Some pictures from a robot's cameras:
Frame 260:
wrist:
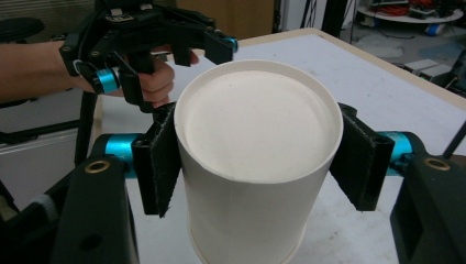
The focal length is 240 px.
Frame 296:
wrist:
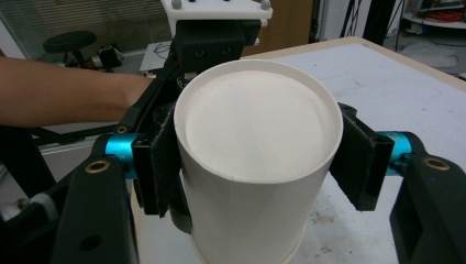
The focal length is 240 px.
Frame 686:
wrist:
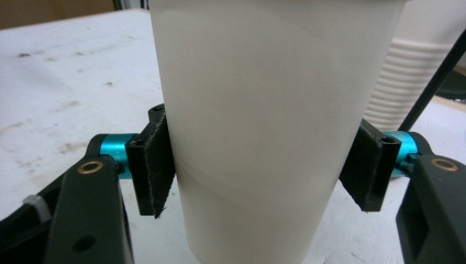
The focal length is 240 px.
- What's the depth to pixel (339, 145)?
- around 2.7 inches
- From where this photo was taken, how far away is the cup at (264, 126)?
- around 2.3 inches
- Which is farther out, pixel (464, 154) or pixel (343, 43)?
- pixel (464, 154)
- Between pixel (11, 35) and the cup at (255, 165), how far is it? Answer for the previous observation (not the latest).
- around 102.4 inches
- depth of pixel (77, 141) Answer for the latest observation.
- around 8.3 inches
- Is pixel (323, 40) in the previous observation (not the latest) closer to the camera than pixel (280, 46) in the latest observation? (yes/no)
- no
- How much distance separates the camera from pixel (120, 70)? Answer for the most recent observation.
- around 12.8 inches
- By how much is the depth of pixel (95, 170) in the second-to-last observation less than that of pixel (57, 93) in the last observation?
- 7.9 inches
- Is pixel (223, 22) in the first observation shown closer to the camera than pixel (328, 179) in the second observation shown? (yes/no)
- no
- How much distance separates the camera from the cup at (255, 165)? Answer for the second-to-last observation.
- around 3.0 inches
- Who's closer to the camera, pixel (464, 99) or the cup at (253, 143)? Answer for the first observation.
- the cup at (253, 143)
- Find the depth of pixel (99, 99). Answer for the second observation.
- around 10.8 inches
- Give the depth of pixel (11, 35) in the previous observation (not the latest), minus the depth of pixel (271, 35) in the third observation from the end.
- 48.7 inches
